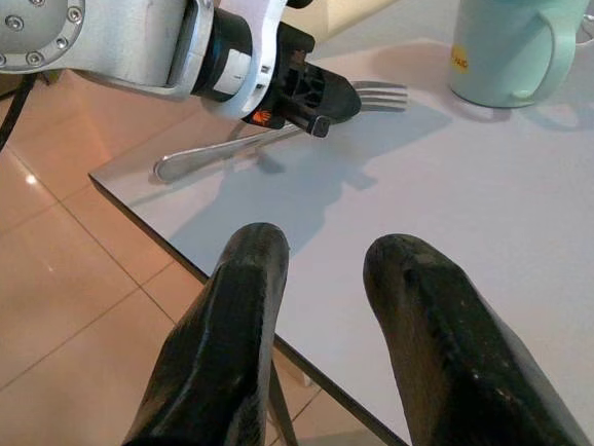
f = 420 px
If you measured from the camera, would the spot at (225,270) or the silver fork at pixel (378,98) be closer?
The spot at (225,270)
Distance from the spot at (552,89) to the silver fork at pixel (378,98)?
116 mm
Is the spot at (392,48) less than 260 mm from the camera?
No
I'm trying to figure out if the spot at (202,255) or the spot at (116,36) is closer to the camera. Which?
The spot at (116,36)
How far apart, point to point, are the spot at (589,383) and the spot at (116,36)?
242 mm
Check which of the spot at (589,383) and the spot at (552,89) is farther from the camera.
The spot at (552,89)
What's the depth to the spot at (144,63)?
186 mm
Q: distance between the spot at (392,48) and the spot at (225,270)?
373 mm
